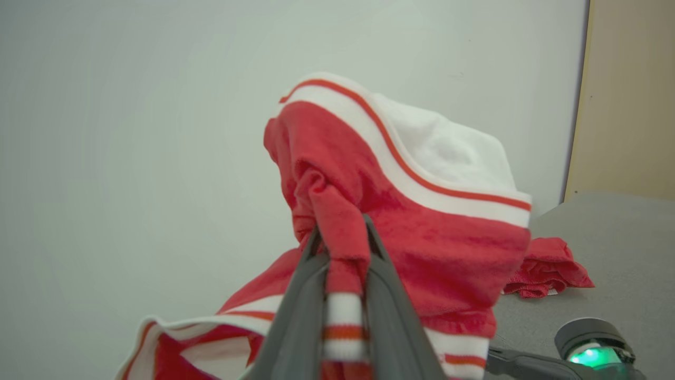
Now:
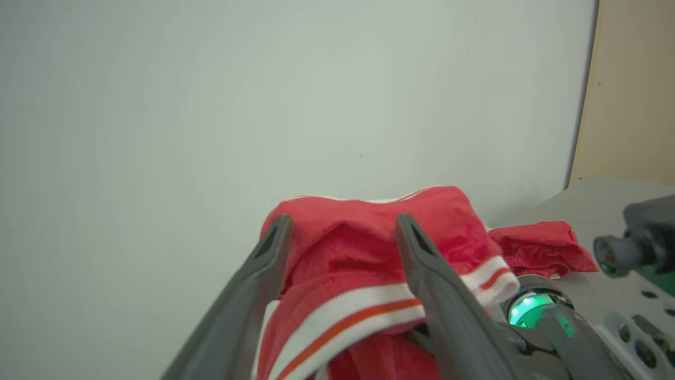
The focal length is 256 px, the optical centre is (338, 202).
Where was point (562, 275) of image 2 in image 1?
[559, 291]
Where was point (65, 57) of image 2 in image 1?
[71, 81]
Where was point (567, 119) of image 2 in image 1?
[561, 132]
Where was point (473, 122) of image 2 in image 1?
hidden
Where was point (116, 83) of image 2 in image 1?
[121, 106]
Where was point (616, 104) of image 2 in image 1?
[609, 117]
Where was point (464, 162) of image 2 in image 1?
hidden
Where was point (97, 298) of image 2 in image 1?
[97, 316]
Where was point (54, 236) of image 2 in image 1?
[56, 255]
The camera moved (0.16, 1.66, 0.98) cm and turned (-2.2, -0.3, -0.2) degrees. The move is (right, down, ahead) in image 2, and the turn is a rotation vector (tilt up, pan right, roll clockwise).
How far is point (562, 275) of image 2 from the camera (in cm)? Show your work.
Match in image 1: (559, 291)
Lens distortion: too large to triangulate
Estimated depth ≈ 51.8 cm
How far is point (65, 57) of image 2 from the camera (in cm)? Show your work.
Match in image 1: (71, 81)
Lens distortion: too large to triangulate
Estimated depth ≈ 39.1 cm
